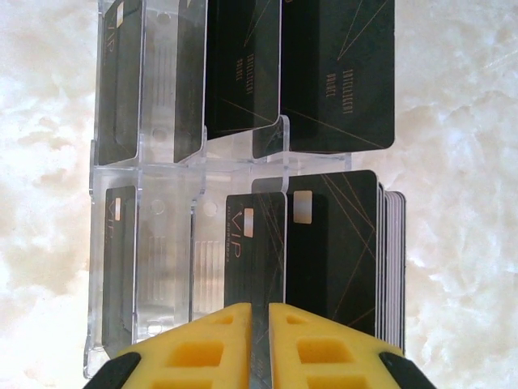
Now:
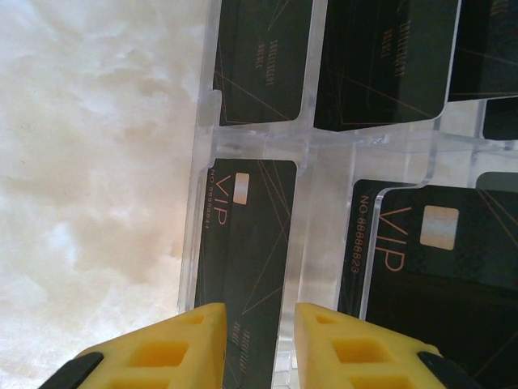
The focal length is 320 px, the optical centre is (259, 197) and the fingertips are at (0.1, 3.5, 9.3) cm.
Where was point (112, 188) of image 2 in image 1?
[33, 222]
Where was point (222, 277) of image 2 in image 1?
[121, 281]
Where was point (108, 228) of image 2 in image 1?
[32, 253]
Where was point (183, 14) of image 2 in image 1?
[79, 86]
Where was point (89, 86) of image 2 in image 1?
[10, 147]
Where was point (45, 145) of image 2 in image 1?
out of view
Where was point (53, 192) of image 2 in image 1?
out of view
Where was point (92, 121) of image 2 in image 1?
[14, 173]
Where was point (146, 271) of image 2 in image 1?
[66, 285]
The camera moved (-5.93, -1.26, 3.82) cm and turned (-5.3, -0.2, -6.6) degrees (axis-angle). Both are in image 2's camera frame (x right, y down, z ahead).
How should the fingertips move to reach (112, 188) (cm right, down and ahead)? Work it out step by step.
In image 1: (33, 222)
Lens distortion: small
Corrected for the turn = (33, 222) rotated by (5.3, 0.2, 6.6) degrees = (35, 166)
Disparity in x = 35 - 112 = -77 px
Pixels from centre = 35 - 259 = -224 px
Depth = (focal length * move right - pixels from centre * move ahead) / disparity = (320 * (-5.93) - (-224) * 3.82) / (-77) = (-1897.6 - (-855.68)) / (-77) = -1041.92 / (-77) = 13.5 cm
Right of the camera = (x - centre x) * depth / focal length = (112 - 259) * 13.5 / 320 = -6.2 cm
Down from the camera = (y - centre y) * depth / focal length = (188 - 197) * 13.5 / 320 = -0.4 cm
Offset = (right, down, depth) - fingertips = (-6.2, -0.4, 13.5) - (0.1, 3.5, 9.3) = (-6.3, -3.9, 4.2) cm
Would closing now pinch that exact spot? no
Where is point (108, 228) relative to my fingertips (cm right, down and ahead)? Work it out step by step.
In image 1: (32, 253)
Lens distortion: small
Corrected for the turn = (32, 253) rotated by (5.3, 0.2, 6.6) degrees = (32, 197)
Disparity in x = 32 - 108 = -76 px
Pixels from centre = 32 - 259 = -227 px
Depth = (focal length * move right - pixels from centre * move ahead) / disparity = (320 * (-5.93) - (-227) * 3.82) / (-76) = (-1897.6 - (-867.14)) / (-76) = -1030.46 / (-76) = 13.6 cm
Right of the camera = (x - centre x) * depth / focal length = (108 - 259) * 13.6 / 320 = -6.4 cm
Down from the camera = (y - centre y) * depth / focal length = (228 - 197) * 13.6 / 320 = 1.3 cm
Offset = (right, down, depth) - fingertips = (-6.4, 1.3, 13.6) - (0.1, 3.5, 9.3) = (-6.5, -2.2, 4.3) cm
Would closing now pinch that exact spot? no
